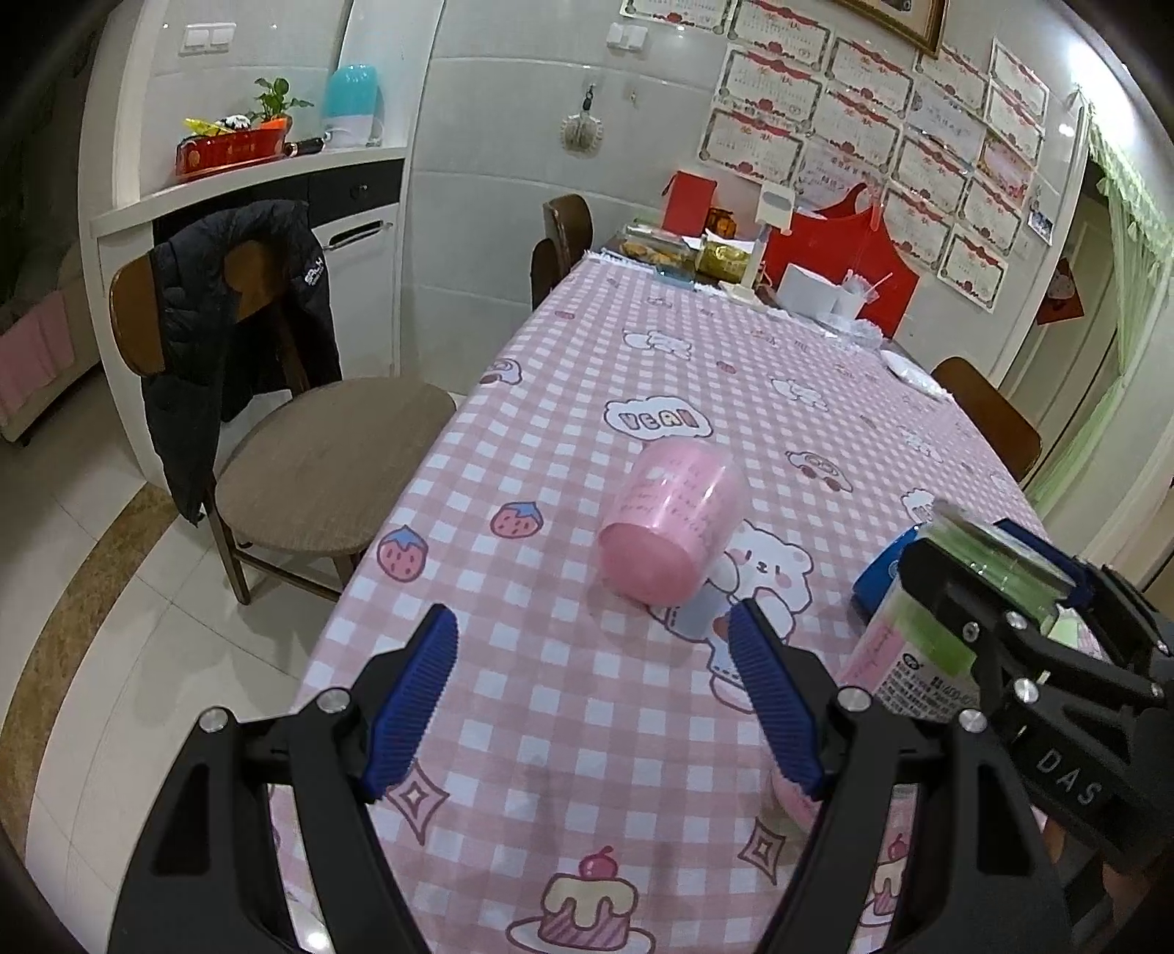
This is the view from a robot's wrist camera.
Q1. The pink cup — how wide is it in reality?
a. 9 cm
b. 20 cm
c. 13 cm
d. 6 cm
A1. d

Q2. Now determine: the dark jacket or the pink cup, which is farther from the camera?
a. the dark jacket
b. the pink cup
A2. a

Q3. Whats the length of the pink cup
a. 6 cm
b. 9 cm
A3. b

